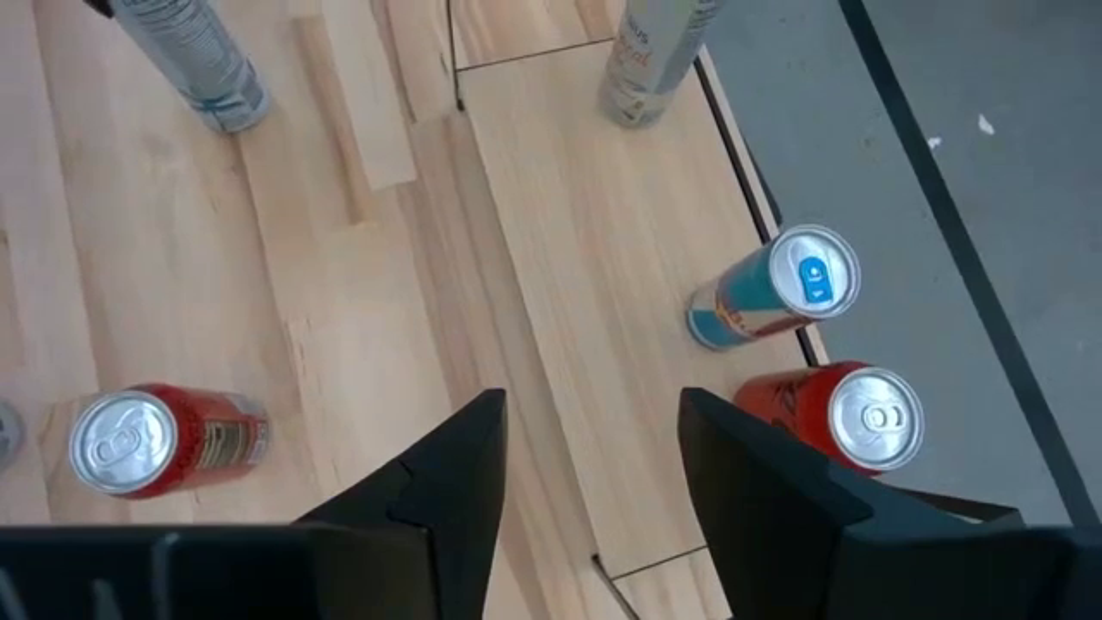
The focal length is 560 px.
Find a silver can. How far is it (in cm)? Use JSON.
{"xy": [663, 24], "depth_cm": 33.8}
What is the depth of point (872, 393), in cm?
30.2
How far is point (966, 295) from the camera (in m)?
1.421
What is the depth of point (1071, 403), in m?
1.392
